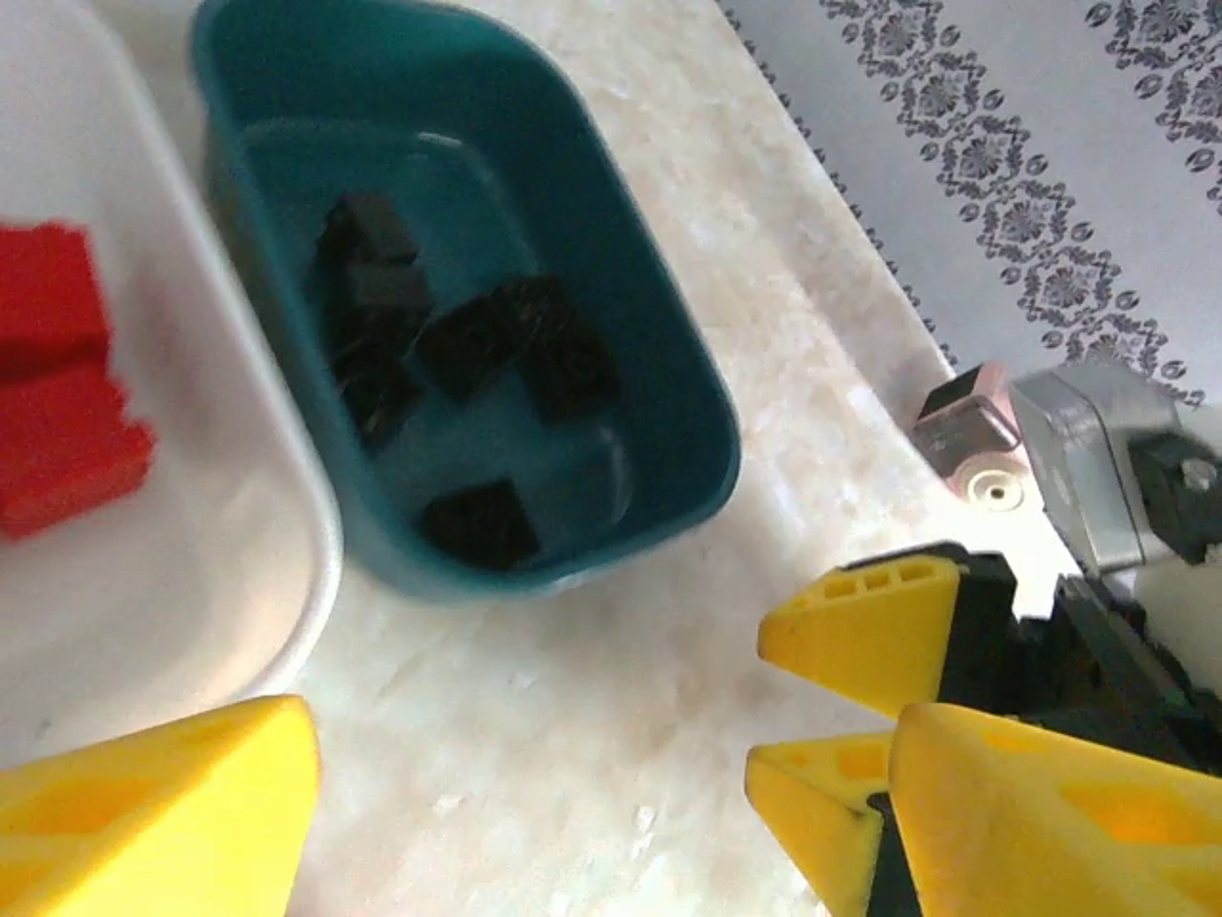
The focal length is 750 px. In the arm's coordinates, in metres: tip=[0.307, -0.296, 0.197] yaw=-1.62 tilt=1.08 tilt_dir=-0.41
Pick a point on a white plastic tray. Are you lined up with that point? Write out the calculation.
White plastic tray: at (180, 600)
Spot straight below the gripper: (278, 822)
Gap right in the picture ≈ -0.042 m
Gap up in the picture ≈ 0.061 m
Picture right, in the arm's axes = (cos(yaw), sin(yaw)) = (cos(-1.62), sin(-1.62)) = (-0.049, -0.999)
Picture up, in the arm's axes = (-sin(yaw), cos(yaw)) = (0.999, -0.049)
Move = gap right × picture right + gap up × picture up = -0.042 × (-0.049, -0.999) + 0.061 × (0.999, -0.049) = (0.063, 0.039) m
Target = tip + move = (0.307, -0.296) + (0.063, 0.039) = (0.370, -0.257) m
Length of the move = √(0.063² + 0.039²) = 0.074 m
Lined up (within 0.02 m)? 0.074 ≥ 0.02, so no
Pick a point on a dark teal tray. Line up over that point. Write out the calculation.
Dark teal tray: at (417, 104)
Spot straight below the gripper: (278, 822)
Gap right in the picture ≈ -0.009 m, after correcting for the viewing angle (in raw pixels, the point is right of the landing spot)
Gap up in the picture ≈ 0.295 m
Picture right, in the arm's axes = (cos(yaw), sin(yaw)) = (cos(-1.62), sin(-1.62)) = (-0.049, -0.999)
Picture up, in the arm's axes = (-sin(yaw), cos(yaw)) = (0.999, -0.049)
Move = gap right × picture right + gap up × picture up = -0.009 × (-0.049, -0.999) + 0.295 × (0.999, -0.049) = (0.295, -0.005) m
Target = tip + move = (0.307, -0.296) + (0.295, -0.005) = (0.602, -0.301) m
Length of the move = √(0.295² + (-0.005)²) = 0.295 m
Lined up before moving (within 0.02 m)? 0.295 ≥ 0.02, so no
